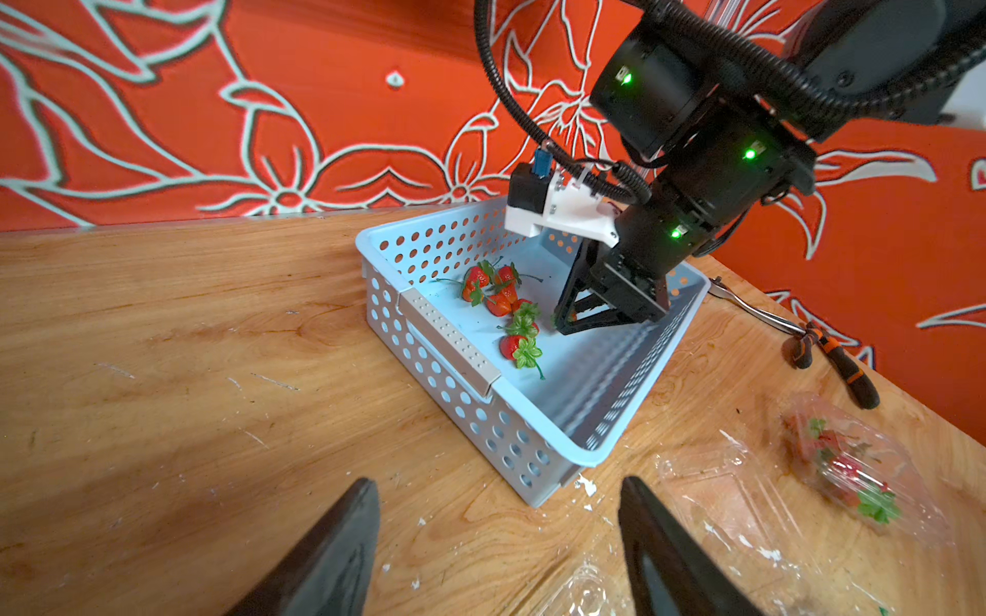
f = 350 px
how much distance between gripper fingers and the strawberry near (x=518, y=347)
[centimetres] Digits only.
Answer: 21.4
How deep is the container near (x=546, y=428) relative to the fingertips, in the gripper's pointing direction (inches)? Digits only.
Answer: 2.6
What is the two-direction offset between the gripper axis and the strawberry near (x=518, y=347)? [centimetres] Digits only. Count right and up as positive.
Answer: 1.8, -8.8
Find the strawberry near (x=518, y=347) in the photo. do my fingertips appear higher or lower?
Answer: lower
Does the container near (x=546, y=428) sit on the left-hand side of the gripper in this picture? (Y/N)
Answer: N
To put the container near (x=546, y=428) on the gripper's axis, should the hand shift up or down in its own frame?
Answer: down
